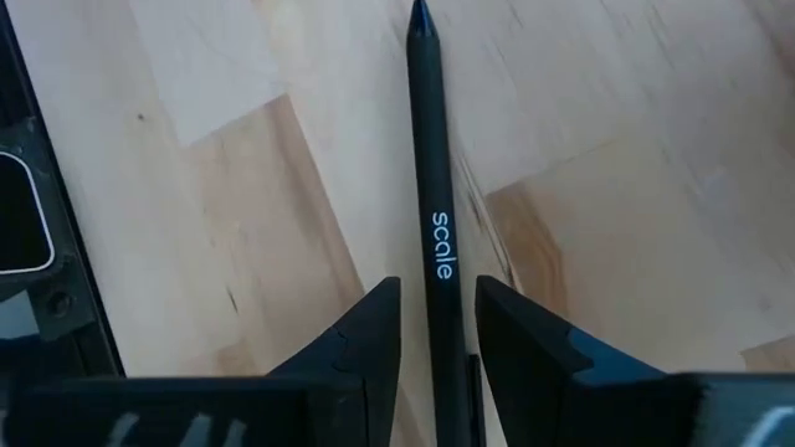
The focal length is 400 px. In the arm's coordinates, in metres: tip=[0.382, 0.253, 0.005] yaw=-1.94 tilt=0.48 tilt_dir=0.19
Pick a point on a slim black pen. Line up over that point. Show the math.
Slim black pen: at (456, 368)
Spot straight below the gripper: (445, 292)
Error right in the image ≈ 0.003 m
Error up in the image ≈ -0.021 m
Image right, in the arm's axes = (cos(yaw), sin(yaw)) = (cos(-1.94), sin(-1.94)) = (-0.361, -0.933)
Image up, in the arm's axes = (-sin(yaw), cos(yaw)) = (0.933, -0.361)
Move = error right · image right + error up · image up = 0.003 · (-0.361, -0.933) + (-0.021) · (0.933, -0.361) = (-0.021, 0.005) m
Goal = tip + move = (0.382, 0.253) + (-0.021, 0.005) = (0.361, 0.258) m
Length of the move = √((-0.021)² + 0.005²) = 0.022 m
Lined up before the move (within 0.02 m)? 0.022 ≥ 0.02, so no
